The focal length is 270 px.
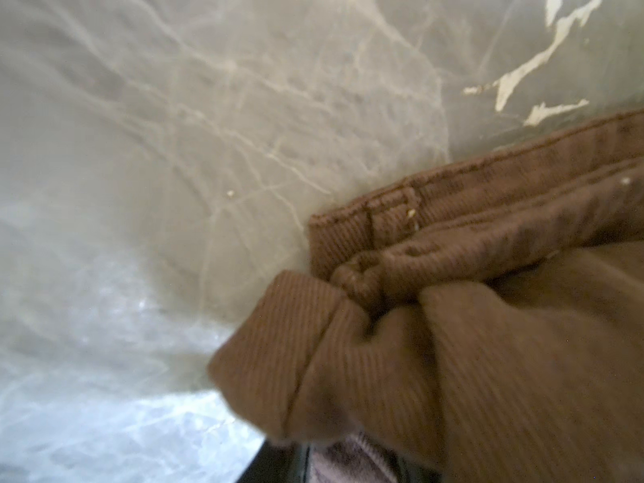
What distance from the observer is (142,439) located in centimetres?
8.6

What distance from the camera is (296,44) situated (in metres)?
0.057

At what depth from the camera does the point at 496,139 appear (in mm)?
76

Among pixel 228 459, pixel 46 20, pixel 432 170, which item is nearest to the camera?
pixel 46 20

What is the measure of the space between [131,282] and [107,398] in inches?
1.34

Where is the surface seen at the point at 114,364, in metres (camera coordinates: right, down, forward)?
(-0.053, 0.030, 0.076)

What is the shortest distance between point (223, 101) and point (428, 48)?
0.049 meters

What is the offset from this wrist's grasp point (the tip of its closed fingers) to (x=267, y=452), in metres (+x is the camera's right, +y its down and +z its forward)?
(-0.022, -0.003, -0.031)

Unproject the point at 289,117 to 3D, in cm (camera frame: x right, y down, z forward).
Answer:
(-0.7, -2.7, 6.3)

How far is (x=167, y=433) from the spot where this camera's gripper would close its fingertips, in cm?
5.6

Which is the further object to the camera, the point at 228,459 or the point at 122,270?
the point at 228,459

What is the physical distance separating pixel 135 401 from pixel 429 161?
0.338 feet

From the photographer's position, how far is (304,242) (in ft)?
0.243

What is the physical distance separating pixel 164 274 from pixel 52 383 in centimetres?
3.8

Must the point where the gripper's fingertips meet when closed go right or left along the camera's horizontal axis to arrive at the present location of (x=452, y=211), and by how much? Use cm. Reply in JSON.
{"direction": "right", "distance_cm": 2.9}

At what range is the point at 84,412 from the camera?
0.080 meters

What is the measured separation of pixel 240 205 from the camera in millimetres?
68

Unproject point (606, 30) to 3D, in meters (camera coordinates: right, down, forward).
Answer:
(0.085, -0.059, 0.071)

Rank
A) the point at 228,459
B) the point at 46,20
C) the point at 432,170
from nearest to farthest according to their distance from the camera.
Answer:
1. the point at 46,20
2. the point at 432,170
3. the point at 228,459

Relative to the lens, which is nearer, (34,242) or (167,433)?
(34,242)

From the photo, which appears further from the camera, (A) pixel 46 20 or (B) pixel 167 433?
(B) pixel 167 433

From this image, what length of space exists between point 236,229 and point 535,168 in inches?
3.47

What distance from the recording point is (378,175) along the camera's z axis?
72mm

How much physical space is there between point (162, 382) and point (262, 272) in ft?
0.132

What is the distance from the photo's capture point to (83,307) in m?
0.069

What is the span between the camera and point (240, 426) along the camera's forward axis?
92 mm

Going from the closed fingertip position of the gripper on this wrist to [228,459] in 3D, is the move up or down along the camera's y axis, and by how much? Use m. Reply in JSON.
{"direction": "down", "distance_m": 0.021}
